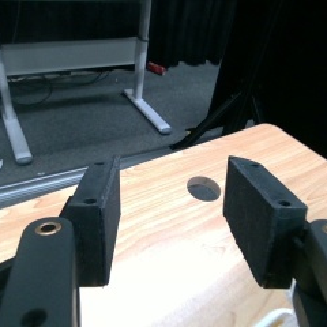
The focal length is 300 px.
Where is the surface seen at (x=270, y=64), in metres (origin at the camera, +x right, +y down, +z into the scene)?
(0.494, -0.459, 1.402)

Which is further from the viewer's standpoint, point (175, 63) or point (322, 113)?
point (175, 63)

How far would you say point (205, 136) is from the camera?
5.273 ft

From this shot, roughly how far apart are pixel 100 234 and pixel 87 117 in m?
1.62

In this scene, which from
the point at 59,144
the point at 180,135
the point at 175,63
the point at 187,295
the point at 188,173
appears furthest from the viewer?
the point at 175,63

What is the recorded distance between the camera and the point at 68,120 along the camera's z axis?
1565mm

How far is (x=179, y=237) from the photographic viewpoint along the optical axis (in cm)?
36.1

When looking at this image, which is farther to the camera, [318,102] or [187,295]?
[318,102]

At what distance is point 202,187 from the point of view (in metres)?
0.43

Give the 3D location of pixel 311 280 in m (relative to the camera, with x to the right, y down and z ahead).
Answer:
(0.033, 0.026, 0.069)

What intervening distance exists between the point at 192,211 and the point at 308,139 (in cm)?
107.1

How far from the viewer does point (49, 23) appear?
1621 millimetres

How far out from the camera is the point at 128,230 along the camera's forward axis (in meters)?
0.36

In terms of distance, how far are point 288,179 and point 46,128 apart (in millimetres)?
1302

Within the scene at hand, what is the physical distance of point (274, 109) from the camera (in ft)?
4.71

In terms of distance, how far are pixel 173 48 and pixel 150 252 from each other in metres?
2.15

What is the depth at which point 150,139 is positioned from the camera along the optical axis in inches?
61.11
